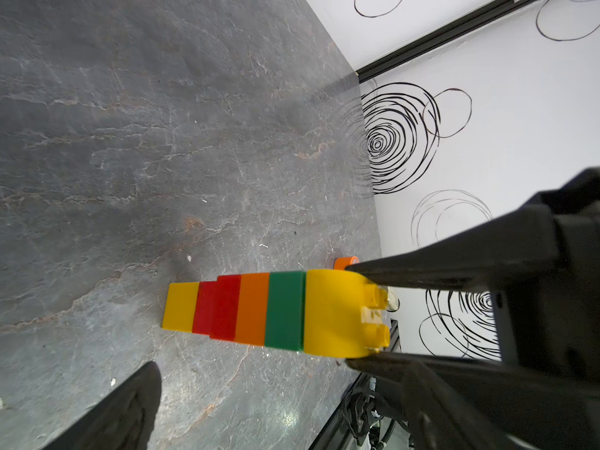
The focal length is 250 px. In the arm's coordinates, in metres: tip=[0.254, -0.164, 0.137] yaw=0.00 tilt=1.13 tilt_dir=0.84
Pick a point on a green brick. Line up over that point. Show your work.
Green brick: pixel (285, 306)
Where the gripper would land: (124, 341)
Gap right in the image ≈ 0.009 m
Gap up in the image ≈ 0.021 m
Image right, in the arm's axes = (cos(yaw), sin(yaw)) = (cos(0.00), sin(0.00)) = (1.000, 0.000)
Image up, in the arm's axes = (-sin(yaw), cos(yaw)) = (0.000, 1.000)
Move = gap right × image right + gap up × image up = 0.009 × (1.000, 0.000) + 0.021 × (0.000, 1.000) = (0.009, 0.021) m
Target = tip + move = (0.254, -0.164) + (0.009, 0.021) = (0.263, -0.143) m
Distance to move = √(0.009² + 0.021²) = 0.023 m
Lined up before moving (within 0.02 m)? 0.023 ≥ 0.02, so no
